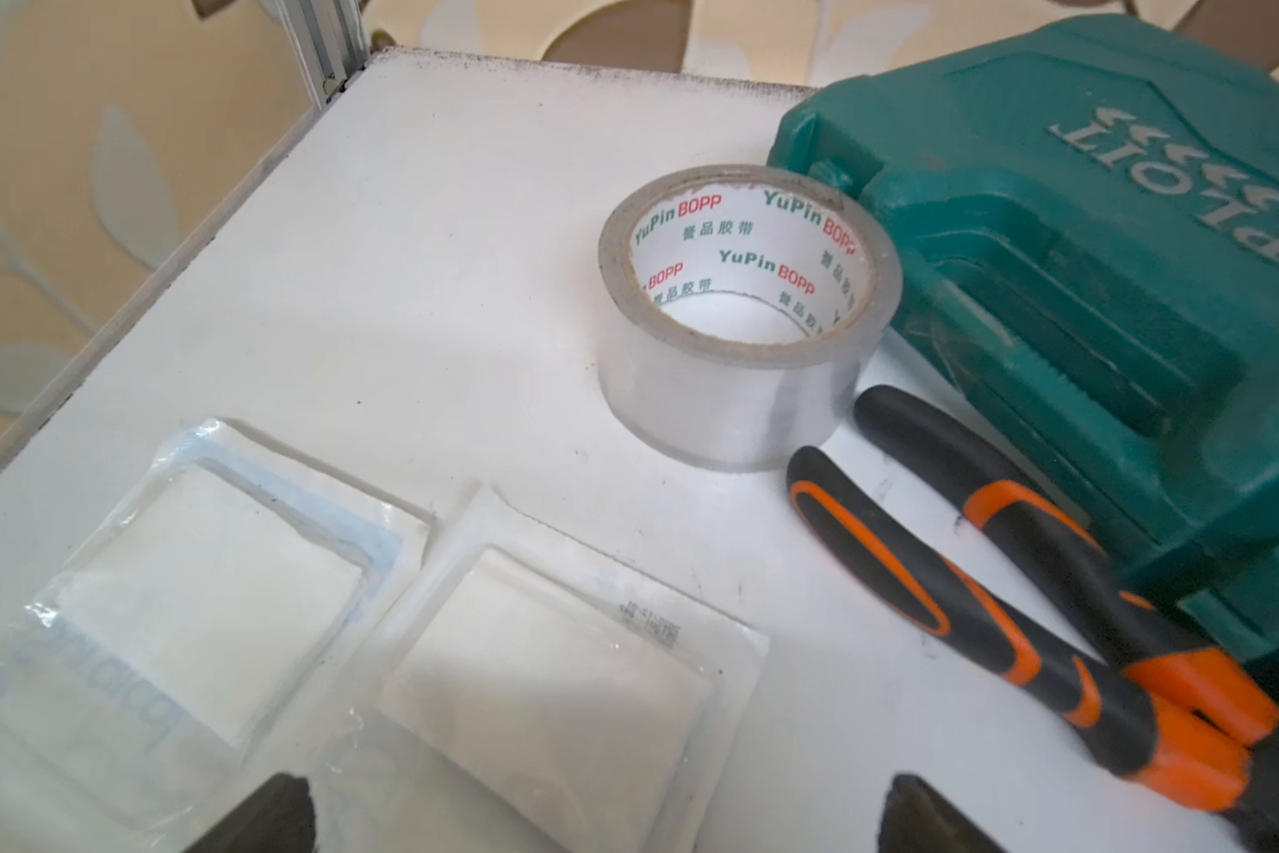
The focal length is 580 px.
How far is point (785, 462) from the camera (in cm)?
19.3
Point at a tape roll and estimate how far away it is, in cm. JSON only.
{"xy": [751, 272], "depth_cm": 23.0}
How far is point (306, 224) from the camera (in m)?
0.273
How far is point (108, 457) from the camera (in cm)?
20.1
